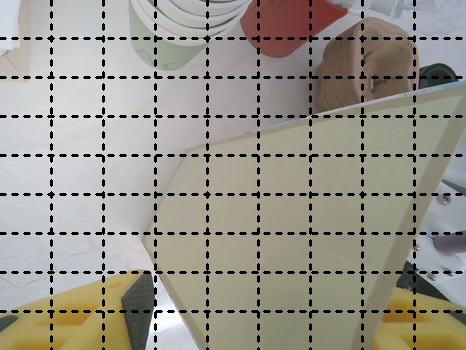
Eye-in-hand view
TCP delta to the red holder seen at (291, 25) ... Right by 6 centimeters, then up by 8 centimeters, then forward by 26 centimeters
